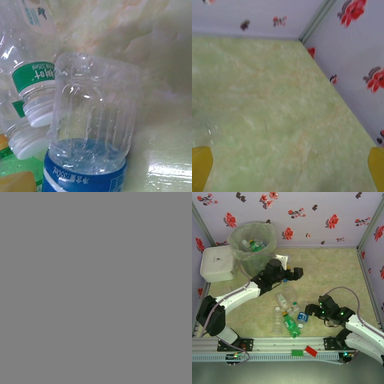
Laterally, the blue-labelled bottle seen at 88,149 lies away from the gripper tips by 23 mm to the left.
Along the gripper's pointing direction, the blue-labelled bottle seen at 88,149 lies ahead of the fingertips by 41 mm.
